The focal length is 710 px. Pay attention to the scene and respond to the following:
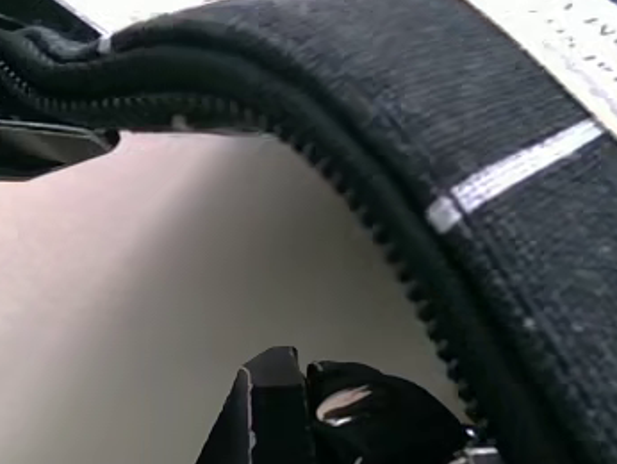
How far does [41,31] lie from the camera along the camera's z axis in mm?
94

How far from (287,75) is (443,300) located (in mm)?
26

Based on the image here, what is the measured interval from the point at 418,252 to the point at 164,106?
3.8 cm

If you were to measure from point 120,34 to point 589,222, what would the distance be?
0.058 meters

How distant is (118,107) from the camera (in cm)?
8.8

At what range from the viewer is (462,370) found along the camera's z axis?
6.4 cm

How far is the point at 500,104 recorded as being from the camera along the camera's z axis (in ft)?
0.246

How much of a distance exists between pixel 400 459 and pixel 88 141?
0.060 meters

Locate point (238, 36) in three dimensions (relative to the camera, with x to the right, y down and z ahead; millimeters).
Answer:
(-7, -20, 74)

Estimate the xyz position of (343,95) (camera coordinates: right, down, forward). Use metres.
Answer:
(0.003, -0.012, 0.067)

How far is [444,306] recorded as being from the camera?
0.064 meters

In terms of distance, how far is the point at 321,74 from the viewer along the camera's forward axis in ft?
0.225

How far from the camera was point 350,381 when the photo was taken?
78 millimetres

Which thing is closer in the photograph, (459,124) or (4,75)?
(459,124)

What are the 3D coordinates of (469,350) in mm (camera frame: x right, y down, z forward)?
(14, 11, 63)

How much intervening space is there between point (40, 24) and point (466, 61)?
0.056 metres

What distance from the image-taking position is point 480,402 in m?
0.063

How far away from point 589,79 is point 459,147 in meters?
0.023

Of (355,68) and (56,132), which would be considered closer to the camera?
(355,68)

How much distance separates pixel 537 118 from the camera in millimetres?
75
